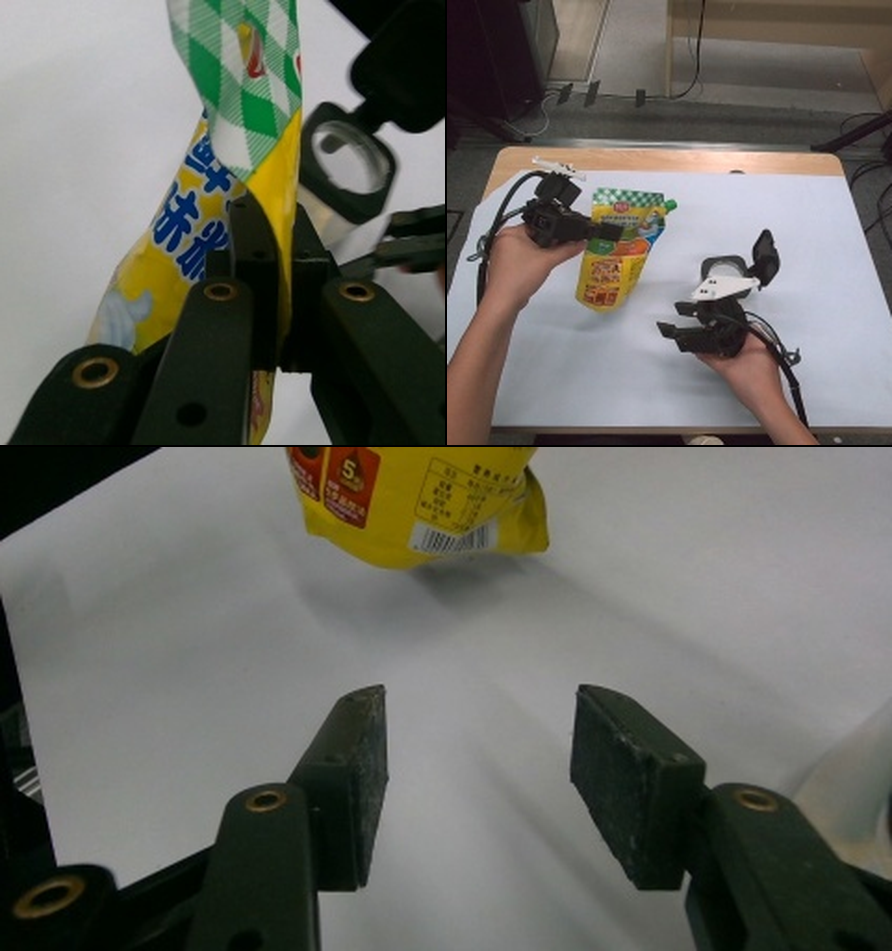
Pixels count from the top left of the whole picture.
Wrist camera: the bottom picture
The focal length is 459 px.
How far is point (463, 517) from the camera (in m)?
0.16
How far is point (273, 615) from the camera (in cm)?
22.7
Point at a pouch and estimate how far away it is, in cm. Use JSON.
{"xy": [421, 500], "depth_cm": 14.9}
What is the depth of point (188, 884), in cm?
6.3
